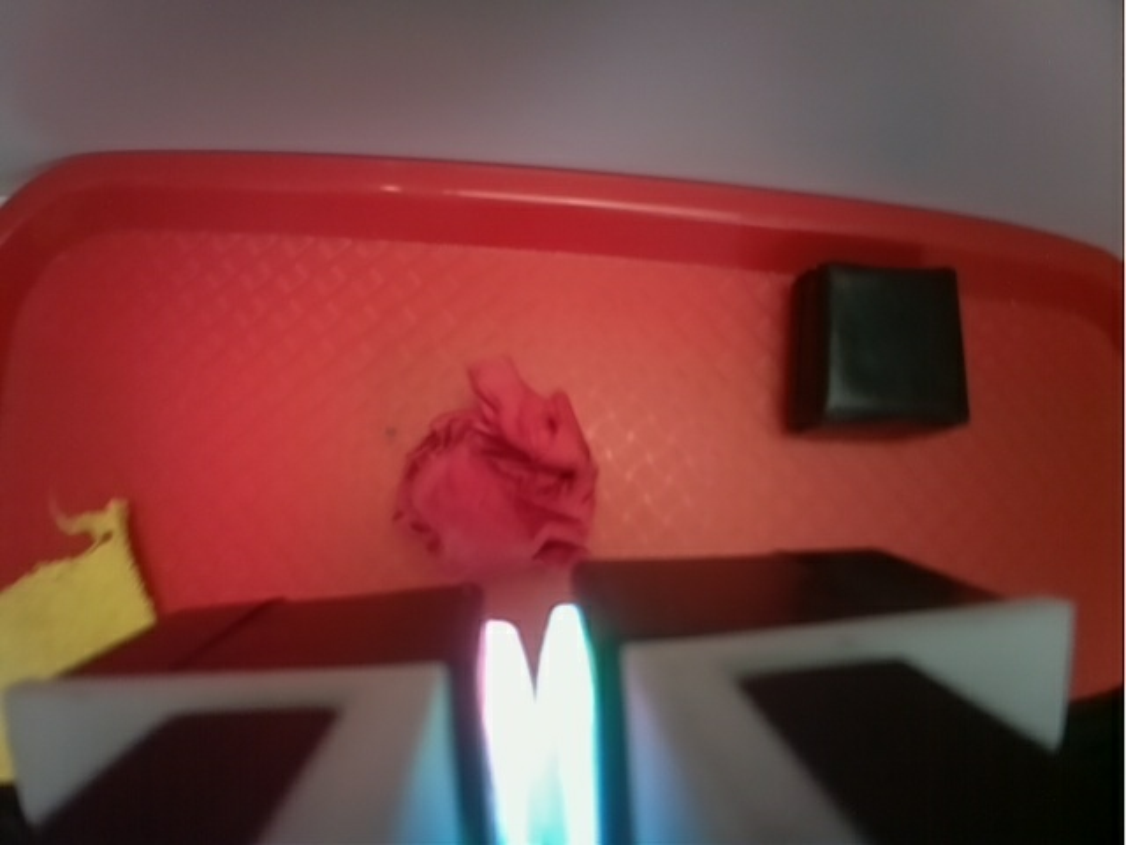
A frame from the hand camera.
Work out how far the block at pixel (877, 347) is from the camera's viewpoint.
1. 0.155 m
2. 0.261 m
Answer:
1. 0.155 m
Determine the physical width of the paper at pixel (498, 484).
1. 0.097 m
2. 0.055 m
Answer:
2. 0.055 m
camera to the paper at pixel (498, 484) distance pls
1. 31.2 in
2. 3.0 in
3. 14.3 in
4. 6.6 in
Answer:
4. 6.6 in
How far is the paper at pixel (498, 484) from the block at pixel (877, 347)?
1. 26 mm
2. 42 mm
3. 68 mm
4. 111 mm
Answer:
4. 111 mm
